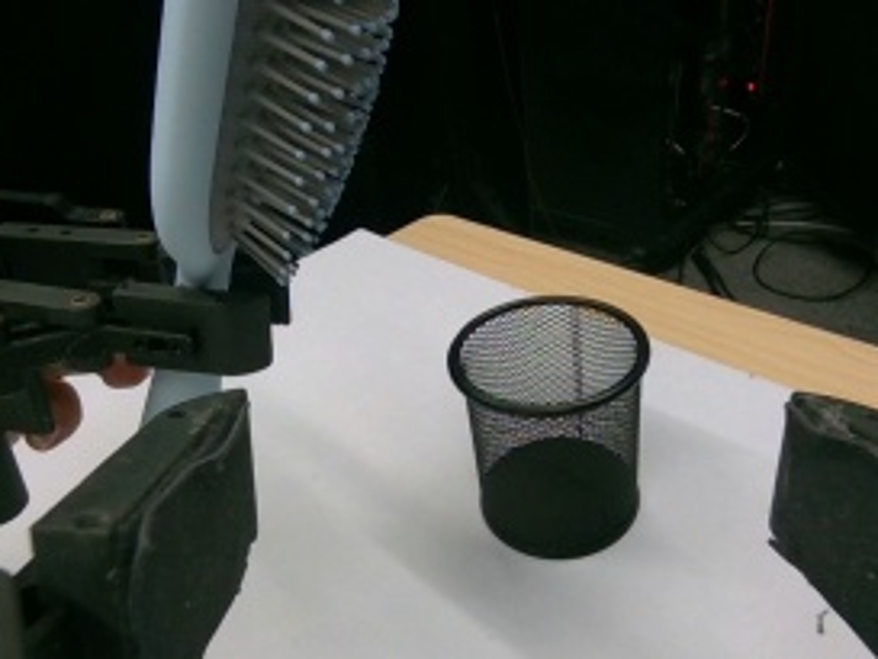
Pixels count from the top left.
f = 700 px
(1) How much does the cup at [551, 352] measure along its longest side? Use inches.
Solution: 5.0
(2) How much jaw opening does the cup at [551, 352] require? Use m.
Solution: 0.074
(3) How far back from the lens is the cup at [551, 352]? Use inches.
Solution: 14.2
